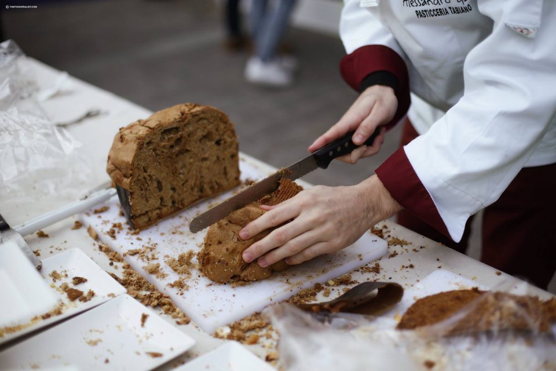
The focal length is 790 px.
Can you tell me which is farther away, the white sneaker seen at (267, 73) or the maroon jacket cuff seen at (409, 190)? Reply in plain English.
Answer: Between the white sneaker seen at (267, 73) and the maroon jacket cuff seen at (409, 190), the more distant from the lens is the white sneaker.
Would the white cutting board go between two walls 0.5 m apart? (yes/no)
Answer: Yes.
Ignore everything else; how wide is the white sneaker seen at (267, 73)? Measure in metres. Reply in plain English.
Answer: Side to side, the width of the white sneaker seen at (267, 73) is about 0.101 m.
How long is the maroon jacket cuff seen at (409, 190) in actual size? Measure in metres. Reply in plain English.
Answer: Tip to tip, the maroon jacket cuff seen at (409, 190) measures about 0.132 m.
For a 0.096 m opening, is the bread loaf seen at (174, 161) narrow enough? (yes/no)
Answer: No.
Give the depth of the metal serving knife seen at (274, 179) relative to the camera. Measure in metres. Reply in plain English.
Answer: From where the picture was taken, the metal serving knife seen at (274, 179) is about 1.124 m away.
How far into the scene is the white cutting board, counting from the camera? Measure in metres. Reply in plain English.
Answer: Along the camera's viewing axis, the white cutting board is 1.061 m out.
